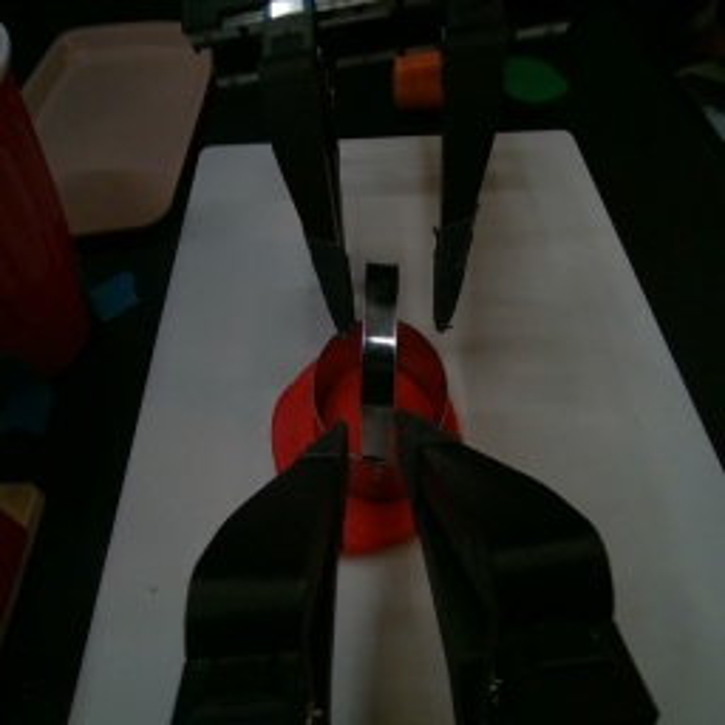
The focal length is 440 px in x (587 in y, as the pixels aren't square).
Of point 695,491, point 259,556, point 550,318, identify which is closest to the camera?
point 259,556

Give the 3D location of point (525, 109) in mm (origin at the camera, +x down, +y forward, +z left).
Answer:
(-142, 327, -121)

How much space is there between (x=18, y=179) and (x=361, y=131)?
0.700ft

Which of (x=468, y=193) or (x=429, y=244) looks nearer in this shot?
(x=468, y=193)

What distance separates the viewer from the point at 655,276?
248mm

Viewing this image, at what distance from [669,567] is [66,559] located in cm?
24.8

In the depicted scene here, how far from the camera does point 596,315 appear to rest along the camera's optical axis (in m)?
0.236

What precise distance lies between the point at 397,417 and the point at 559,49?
1.138ft

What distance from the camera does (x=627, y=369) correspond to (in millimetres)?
220

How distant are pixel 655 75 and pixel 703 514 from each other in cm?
28.4

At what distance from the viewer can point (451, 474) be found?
0.324 feet

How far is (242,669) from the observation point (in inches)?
2.72

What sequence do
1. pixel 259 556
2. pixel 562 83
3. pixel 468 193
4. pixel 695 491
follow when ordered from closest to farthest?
pixel 259 556, pixel 468 193, pixel 695 491, pixel 562 83

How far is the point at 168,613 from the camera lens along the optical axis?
0.568 feet

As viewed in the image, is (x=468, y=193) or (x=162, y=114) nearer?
(x=468, y=193)

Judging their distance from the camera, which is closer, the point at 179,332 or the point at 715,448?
the point at 715,448

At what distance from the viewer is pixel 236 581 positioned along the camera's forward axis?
2.81 inches

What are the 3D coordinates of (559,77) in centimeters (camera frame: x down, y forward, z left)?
(-16.5, 33.8, -15.2)

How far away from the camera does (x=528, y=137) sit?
31.1 cm

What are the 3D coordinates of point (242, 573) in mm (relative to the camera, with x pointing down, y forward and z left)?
(26, 72, 20)

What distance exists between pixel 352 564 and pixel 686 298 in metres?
0.211

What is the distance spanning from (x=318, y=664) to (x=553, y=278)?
0.210 metres

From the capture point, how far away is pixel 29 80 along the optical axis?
348mm
